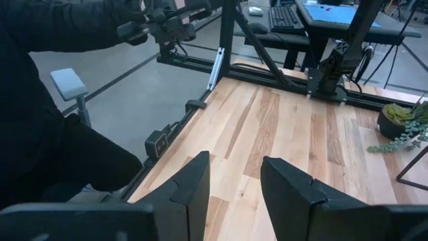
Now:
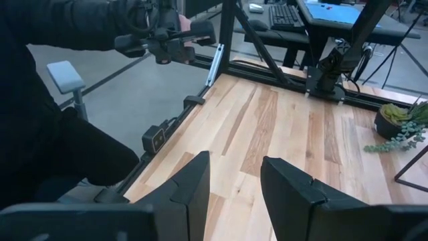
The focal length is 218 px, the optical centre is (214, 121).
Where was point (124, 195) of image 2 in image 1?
[128, 201]
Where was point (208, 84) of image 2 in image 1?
[210, 88]
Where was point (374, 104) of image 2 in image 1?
[376, 104]
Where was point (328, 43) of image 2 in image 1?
[329, 44]
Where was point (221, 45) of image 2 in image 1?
[222, 49]
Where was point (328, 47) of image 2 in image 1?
[329, 48]
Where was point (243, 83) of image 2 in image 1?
[244, 86]
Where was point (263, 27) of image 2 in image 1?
[263, 30]
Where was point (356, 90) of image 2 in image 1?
[358, 90]
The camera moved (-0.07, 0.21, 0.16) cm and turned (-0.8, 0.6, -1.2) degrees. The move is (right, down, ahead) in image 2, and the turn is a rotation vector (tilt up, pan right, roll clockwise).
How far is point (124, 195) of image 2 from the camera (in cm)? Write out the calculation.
Same point in image 1: (128, 201)
Lens distortion: small
With the camera's turn undone = (128, 201) rotated by (0.8, -0.6, 1.2) degrees = (124, 196)
Disparity in y = 196 - 195 = 1 px, too small to triangulate
Depth ~ 40.6 cm
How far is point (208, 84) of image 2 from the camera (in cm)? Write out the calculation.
Same point in image 1: (210, 88)
Lens distortion: small
With the camera's turn undone = (210, 88) rotated by (0.8, -0.6, 1.2) degrees = (208, 85)
Disparity in y = 85 - 84 = 1 px, too small to triangulate
Depth ~ 73.3 cm
